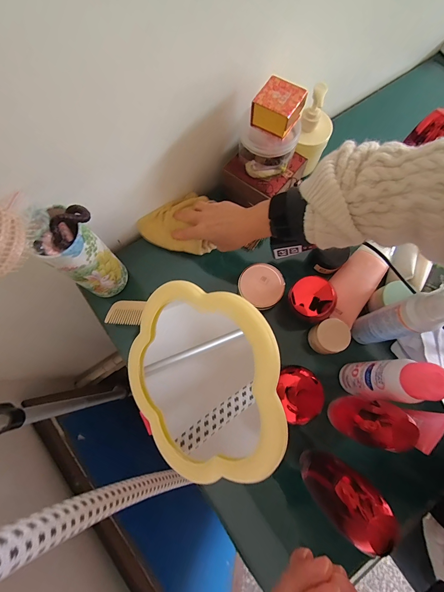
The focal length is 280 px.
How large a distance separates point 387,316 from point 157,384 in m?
0.450

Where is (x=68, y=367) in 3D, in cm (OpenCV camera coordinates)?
(-49.1, 22.8, 89.1)

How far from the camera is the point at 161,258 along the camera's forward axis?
54.7cm

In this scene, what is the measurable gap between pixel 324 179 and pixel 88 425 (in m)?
0.805

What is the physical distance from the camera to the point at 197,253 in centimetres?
47.3

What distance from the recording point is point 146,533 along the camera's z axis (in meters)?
0.648

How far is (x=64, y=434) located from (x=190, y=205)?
2.075ft

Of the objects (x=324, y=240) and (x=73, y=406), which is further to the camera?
(x=73, y=406)

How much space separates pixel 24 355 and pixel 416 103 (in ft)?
3.849

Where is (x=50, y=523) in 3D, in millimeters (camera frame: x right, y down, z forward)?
(-103, 136, 167)

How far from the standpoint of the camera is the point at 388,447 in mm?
263

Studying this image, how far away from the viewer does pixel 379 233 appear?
0.969 ft

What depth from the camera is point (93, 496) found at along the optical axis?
21.5cm

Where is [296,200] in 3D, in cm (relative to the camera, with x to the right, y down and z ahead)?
(8.7, -11.2, 32.4)

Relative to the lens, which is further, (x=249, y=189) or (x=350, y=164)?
(x=249, y=189)

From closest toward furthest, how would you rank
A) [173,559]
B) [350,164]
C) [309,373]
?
1. [350,164]
2. [309,373]
3. [173,559]

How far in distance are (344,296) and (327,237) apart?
0.570 feet

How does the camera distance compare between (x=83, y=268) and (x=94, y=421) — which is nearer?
(x=83, y=268)

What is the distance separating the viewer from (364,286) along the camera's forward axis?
44.8cm

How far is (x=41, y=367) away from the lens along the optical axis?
783 mm

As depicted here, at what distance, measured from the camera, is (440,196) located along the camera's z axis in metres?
0.239

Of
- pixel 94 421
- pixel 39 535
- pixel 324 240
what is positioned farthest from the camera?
pixel 94 421

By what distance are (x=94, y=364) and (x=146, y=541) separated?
565mm
